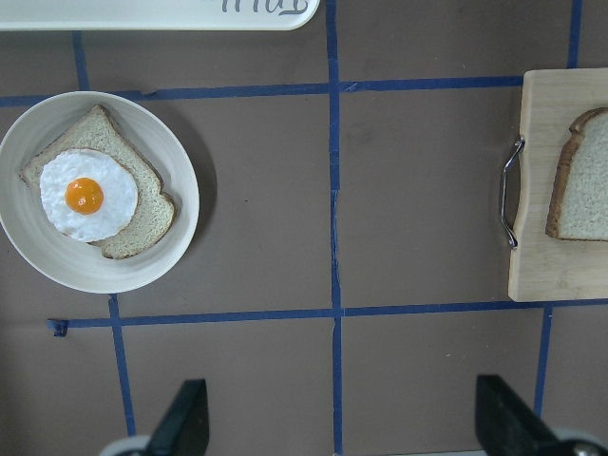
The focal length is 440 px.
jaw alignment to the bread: 10.5 in right, 3.1 in up
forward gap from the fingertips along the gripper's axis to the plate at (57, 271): 11.3 in
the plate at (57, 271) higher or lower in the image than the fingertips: higher
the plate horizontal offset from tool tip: 10.5 in left
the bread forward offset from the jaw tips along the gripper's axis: 11.2 in
